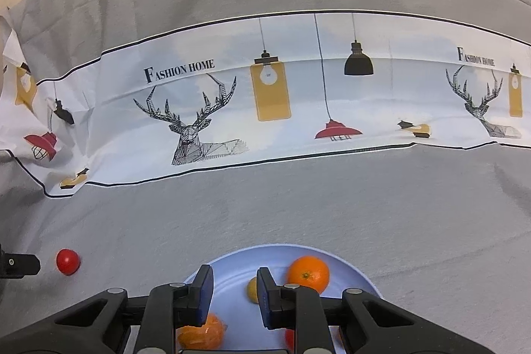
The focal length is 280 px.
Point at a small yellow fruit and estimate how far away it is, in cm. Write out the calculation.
Pixel: (249, 290)
Opposite edges: (251, 279), (252, 302)
Size in pixels = √((252 - 251)² + (302 - 279)²) = 23 px
Actual size ≈ 2.2 cm
Depth = focal length · actual size / size in pixels = 280 · 2.2 / 23 = 26.8 cm
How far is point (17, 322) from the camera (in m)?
0.257
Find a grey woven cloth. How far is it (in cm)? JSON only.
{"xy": [442, 227], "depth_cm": 26.7}
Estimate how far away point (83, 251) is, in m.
0.335
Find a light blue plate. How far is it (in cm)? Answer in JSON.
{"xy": [236, 268], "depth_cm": 27.3}
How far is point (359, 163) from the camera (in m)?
0.372
